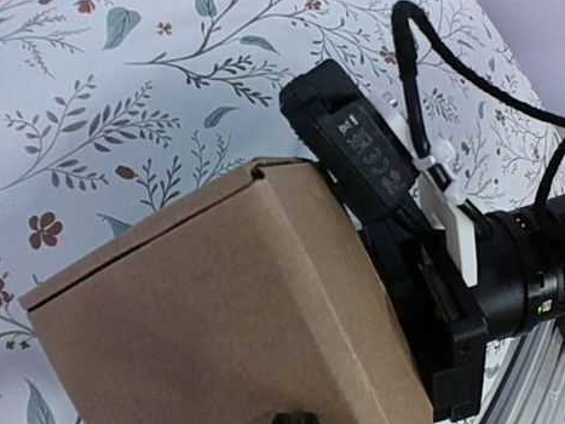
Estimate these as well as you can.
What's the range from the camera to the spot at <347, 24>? 11.8 inches
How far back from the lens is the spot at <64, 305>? 3.9 inches
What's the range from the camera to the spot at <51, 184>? 6.7 inches
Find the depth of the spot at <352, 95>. 5.0 inches
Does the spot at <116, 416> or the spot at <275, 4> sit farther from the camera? the spot at <275, 4>
